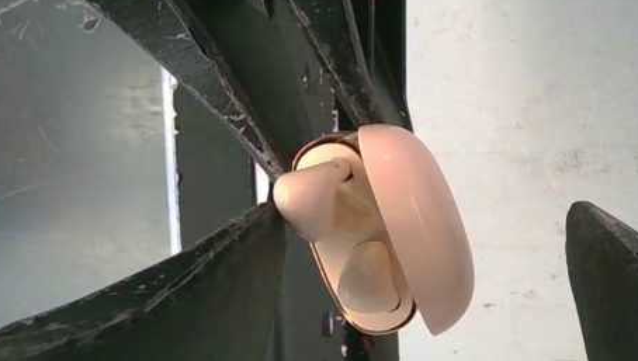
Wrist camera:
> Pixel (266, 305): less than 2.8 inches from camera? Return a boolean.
False
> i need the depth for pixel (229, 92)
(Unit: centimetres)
Roughly 15.4 centimetres from the viewpoint.
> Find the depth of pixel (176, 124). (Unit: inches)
Its depth is about 16.8 inches.
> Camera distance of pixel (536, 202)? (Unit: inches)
Roughly 12.8 inches.
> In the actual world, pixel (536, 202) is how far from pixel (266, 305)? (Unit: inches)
About 9.0 inches.
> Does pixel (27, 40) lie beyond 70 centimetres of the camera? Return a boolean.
False
